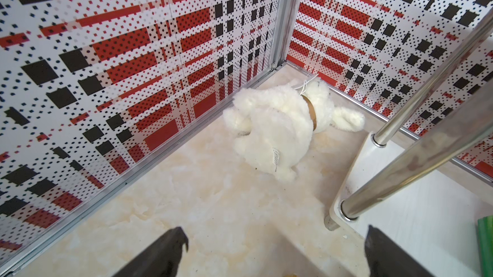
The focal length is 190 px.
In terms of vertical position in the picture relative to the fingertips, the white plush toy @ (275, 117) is further up.
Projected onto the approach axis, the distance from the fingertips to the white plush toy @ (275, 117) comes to 8.0 inches.
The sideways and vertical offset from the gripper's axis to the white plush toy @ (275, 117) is 0.3 inches to the right and 1.0 inches down.
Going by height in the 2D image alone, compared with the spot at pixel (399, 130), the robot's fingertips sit lower.
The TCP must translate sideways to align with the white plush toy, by 0.3 inches to the right.
